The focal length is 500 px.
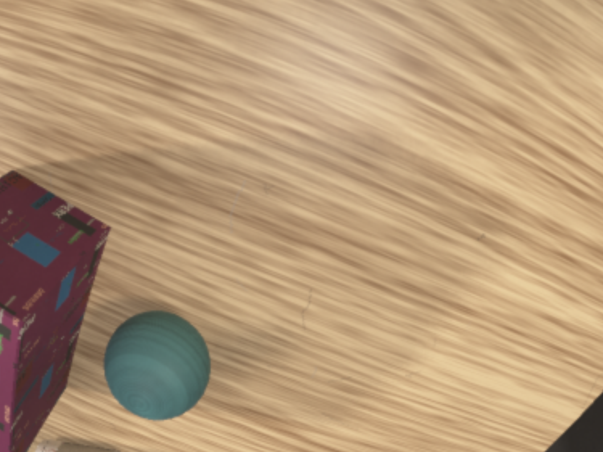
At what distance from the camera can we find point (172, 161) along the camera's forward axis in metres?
0.170

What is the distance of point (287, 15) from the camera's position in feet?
0.474

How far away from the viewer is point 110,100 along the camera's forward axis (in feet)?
0.536

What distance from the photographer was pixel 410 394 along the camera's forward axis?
0.202 metres

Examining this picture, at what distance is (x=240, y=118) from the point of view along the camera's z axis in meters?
0.161

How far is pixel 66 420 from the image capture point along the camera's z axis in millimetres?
244

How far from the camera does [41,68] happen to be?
16.1 centimetres

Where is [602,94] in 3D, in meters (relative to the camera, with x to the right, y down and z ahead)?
(0.096, -0.046, 0.138)

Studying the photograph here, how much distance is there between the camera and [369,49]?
14.5cm

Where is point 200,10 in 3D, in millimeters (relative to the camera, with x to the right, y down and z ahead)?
(-33, -68, 147)

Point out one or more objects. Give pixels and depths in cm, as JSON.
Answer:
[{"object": "ball", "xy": [156, 365], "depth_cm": 16.4}]
